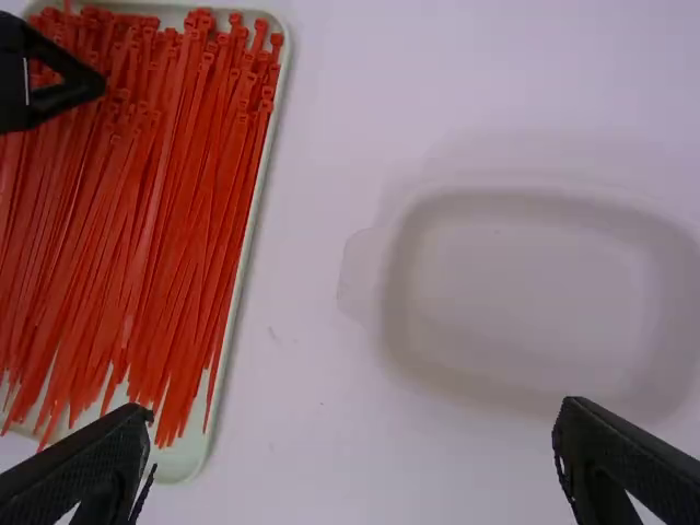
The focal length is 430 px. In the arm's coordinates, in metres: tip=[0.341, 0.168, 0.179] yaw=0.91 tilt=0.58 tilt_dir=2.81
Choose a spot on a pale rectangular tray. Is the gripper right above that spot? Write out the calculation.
Pale rectangular tray: pixel (181, 462)
Where the gripper would land: (418, 344)
Error right in the picture ≈ -0.185 m
Error up in the picture ≈ -0.093 m
Picture right, in the arm's axes = (cos(yaw), sin(yaw)) = (cos(0.91), sin(0.91)) = (0.614, 0.790)
Picture up, in the arm's axes = (-sin(yaw), cos(yaw)) = (-0.790, 0.614)
Move = error right · picture right + error up · picture up = -0.185 · (0.614, 0.790) + (-0.093) · (-0.790, 0.614) = (-0.040, -0.203) m
Target = tip + move = (0.341, 0.168) + (-0.040, -0.203) = (0.301, -0.035) m
Distance to move = √((-0.040)² + (-0.203)²) = 0.207 m
Lined up (within 0.02 m)? 0.207 ≥ 0.02, so no
